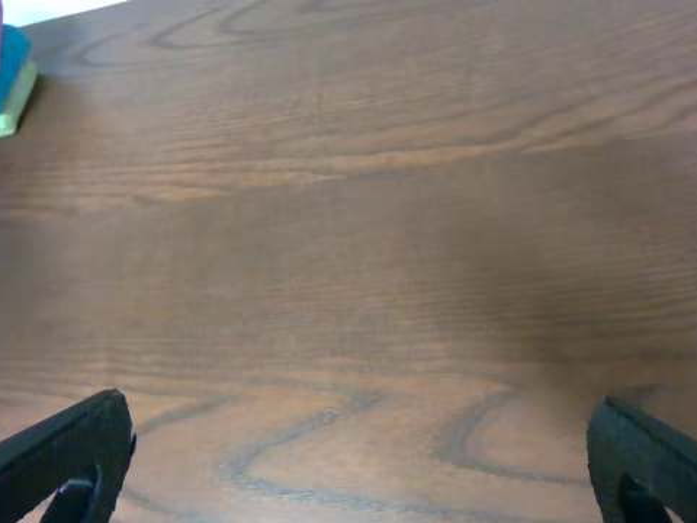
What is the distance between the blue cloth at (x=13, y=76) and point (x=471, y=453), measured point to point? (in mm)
about 621 millimetres

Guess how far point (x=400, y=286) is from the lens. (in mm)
about 334 millimetres

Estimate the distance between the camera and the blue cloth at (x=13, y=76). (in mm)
about 541 millimetres

